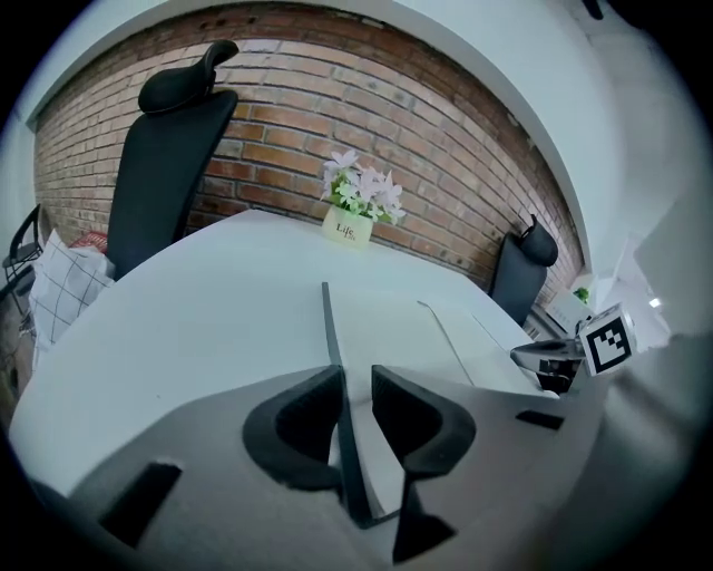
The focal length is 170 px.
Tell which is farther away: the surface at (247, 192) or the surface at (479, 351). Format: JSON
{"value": "surface at (247, 192)"}
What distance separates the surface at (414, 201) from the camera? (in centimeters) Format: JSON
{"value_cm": 51.4}
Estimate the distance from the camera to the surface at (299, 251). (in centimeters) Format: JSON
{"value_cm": 28.4}
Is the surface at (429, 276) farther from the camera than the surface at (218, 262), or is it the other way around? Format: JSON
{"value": "surface at (429, 276)"}
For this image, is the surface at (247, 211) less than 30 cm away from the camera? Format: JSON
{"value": false}
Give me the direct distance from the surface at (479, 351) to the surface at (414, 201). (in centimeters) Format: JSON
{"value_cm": 48.8}
